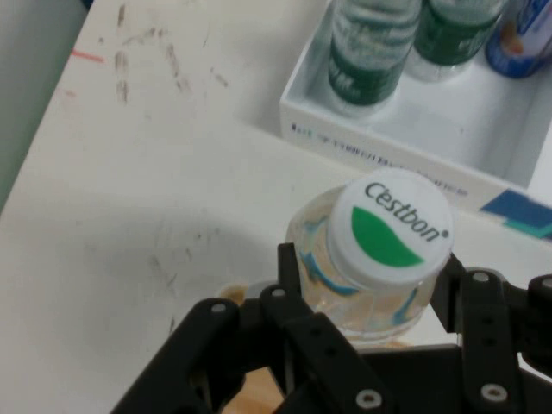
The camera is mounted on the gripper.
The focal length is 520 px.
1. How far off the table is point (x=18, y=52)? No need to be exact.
~0.02 meters
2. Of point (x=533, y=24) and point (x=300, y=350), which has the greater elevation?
point (x=300, y=350)
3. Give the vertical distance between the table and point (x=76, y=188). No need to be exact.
~0.00 meters
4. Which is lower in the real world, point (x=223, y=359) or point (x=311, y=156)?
point (x=311, y=156)
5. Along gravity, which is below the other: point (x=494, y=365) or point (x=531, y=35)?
point (x=531, y=35)
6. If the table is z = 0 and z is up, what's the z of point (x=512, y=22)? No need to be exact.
~0.06 meters
